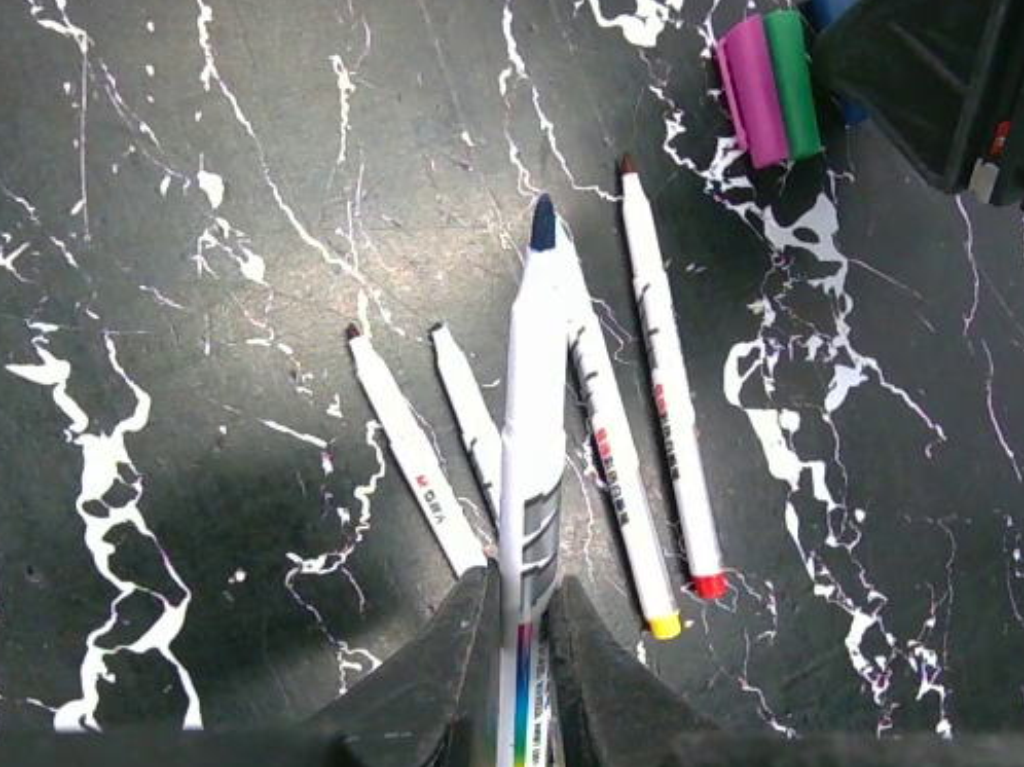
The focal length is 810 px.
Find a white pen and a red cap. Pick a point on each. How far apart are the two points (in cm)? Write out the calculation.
White pen: pixel (652, 286), depth ≈ 23.5 cm
Red cap: pixel (710, 587), depth ≈ 24.8 cm
Difference in the image plane ≈ 9.1 cm
Depth difference = 24.8 - 23.5 = 1.3 cm
Straight-line distance = √(difference in the image plane² + depth difference²) = √(9.1² + 1.3²) = 9.2 cm
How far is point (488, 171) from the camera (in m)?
0.226
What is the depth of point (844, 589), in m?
0.274
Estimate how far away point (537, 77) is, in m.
0.228
